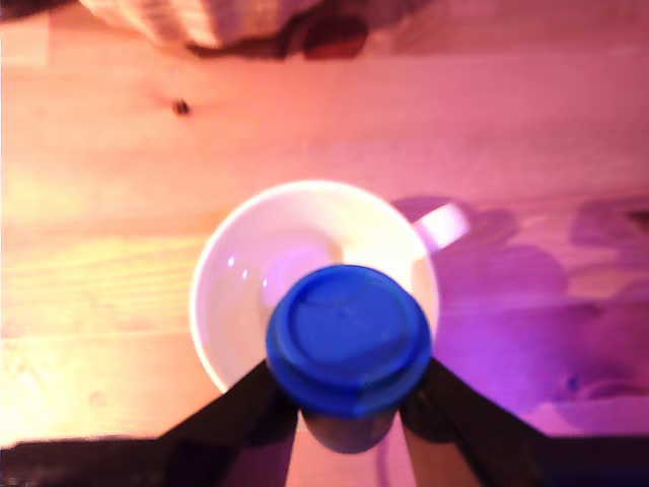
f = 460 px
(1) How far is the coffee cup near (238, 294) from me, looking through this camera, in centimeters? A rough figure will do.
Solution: about 19 centimeters
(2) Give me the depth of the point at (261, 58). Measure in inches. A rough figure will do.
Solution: about 10 inches
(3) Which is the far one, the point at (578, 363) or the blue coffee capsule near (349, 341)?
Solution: the point at (578, 363)
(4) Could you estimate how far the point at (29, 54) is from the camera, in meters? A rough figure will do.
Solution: about 0.25 meters
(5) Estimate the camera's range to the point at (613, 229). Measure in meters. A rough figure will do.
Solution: about 0.24 meters
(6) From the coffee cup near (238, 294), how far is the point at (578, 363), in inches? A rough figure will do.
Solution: about 7 inches
